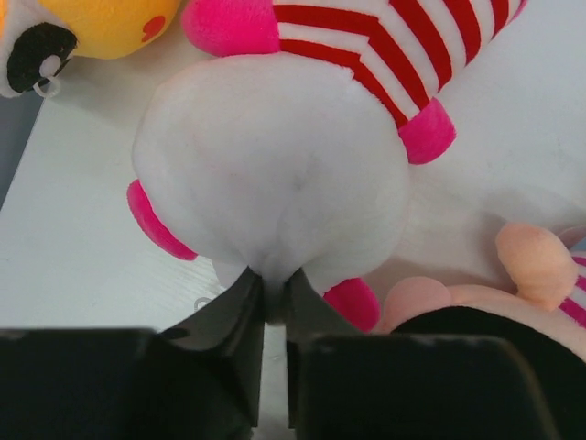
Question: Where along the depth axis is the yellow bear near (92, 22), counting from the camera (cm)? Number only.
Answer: 12.9

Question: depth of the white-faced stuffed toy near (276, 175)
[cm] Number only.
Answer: 11.6

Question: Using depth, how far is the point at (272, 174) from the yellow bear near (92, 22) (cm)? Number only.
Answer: 8.8

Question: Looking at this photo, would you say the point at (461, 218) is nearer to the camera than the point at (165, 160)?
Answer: no

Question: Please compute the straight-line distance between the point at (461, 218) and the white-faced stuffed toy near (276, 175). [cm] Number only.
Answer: 12.9

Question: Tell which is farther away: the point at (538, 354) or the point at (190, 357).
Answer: point at (538, 354)

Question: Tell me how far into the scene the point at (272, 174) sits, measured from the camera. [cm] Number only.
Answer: 11.6

